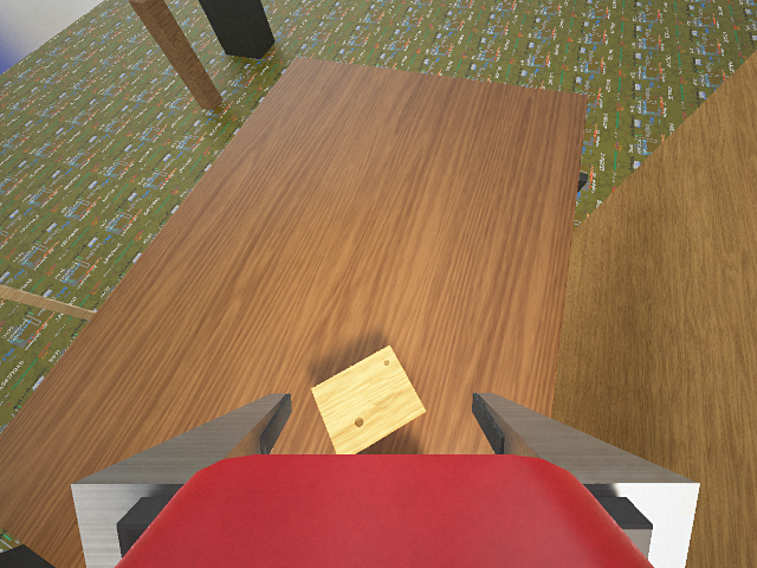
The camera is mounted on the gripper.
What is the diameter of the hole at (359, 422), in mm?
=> 13 mm.
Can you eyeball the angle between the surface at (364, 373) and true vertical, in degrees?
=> 90°.
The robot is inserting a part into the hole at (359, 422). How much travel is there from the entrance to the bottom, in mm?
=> 8 mm.
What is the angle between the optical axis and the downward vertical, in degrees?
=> 24°.
